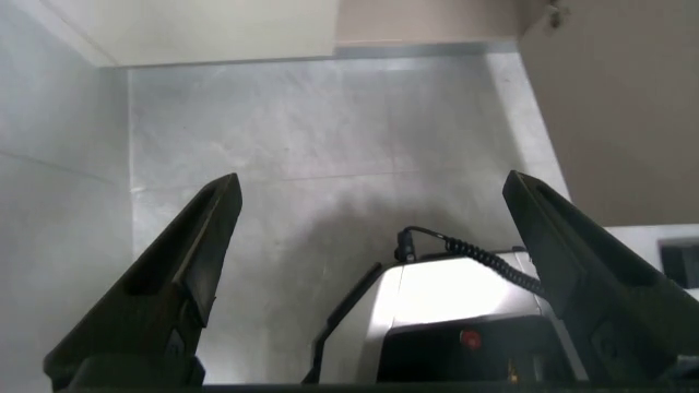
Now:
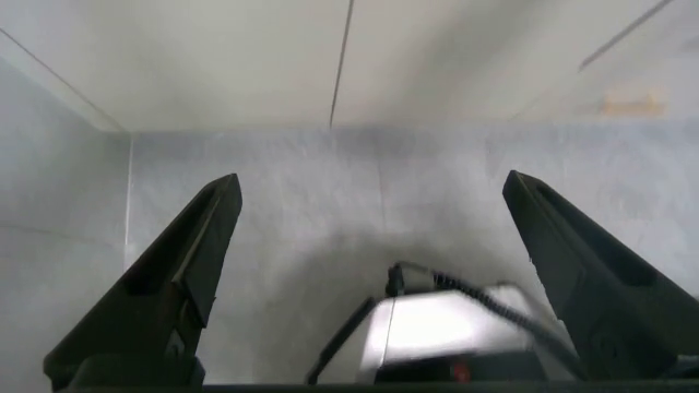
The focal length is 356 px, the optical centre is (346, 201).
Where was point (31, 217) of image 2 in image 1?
[27, 148]
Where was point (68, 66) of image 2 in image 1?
out of view
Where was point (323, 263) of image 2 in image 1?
[331, 202]
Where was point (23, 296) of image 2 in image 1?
[28, 226]
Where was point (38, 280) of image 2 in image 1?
[42, 212]
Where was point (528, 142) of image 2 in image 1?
hidden
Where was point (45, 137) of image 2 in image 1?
[32, 64]
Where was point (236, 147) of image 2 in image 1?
[237, 84]
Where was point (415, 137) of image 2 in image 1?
[426, 69]
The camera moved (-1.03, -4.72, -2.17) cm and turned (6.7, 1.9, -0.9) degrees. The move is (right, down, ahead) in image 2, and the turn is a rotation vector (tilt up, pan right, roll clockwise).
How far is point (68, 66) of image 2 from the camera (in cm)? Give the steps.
In image 1: out of view, so can't triangulate
Depth by eye ≈ 48.4 cm
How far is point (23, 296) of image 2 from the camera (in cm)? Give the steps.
In image 1: (28, 226)
Lens distortion: small
Corrected for the turn = (28, 226) rotated by (-6.7, -1.9, 0.9) degrees = (0, 264)
Shift in y = 264 − 296 = -32 px
Pixels from centre = 264 − 201 = 63 px
Depth = (focal length × move down − pixels from centre × move ahead) ÷ shift = (356 × (-4.72) − 63 × (-2.17)) ÷ (-32) = (-1680.32 − (-136.71)) ÷ (-32) = -1543.61 ÷ (-32) = 48.2 cm
